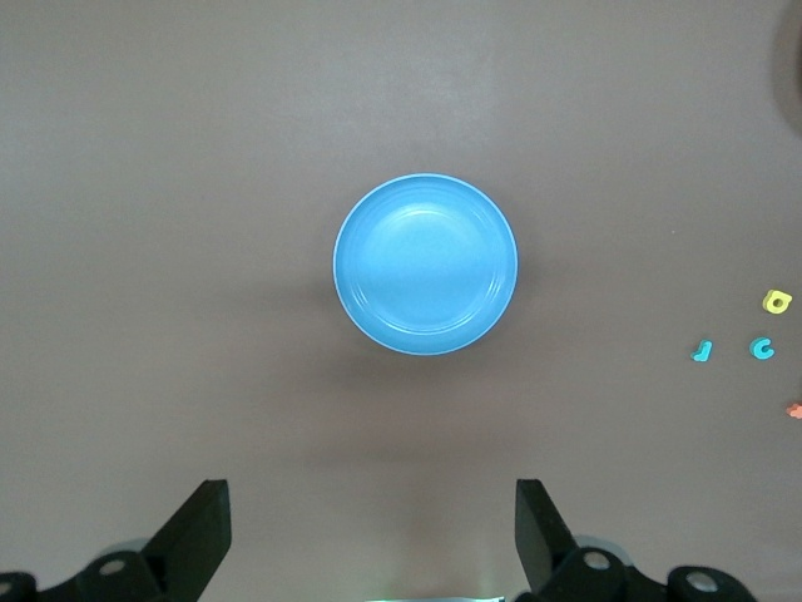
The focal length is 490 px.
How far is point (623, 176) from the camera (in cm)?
52.0
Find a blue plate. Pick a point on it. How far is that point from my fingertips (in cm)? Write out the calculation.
Where the fingertips would meet: at (374, 490), depth ≈ 16.4 cm
Blue plate: at (426, 264), depth ≈ 53.7 cm
Ahead = object depth - fingertip depth = 53.7 - 16.4 = 37.3 cm
Right of the fingertips ≈ 3.4 cm
Down from the fingertips ≈ -10.9 cm
Total distance = √(ahead² + right² + down²) = √(37.3² + 3.4² + (-10.9)²) = 39.0 cm
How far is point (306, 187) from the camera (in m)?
0.522
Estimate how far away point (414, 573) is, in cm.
64.9
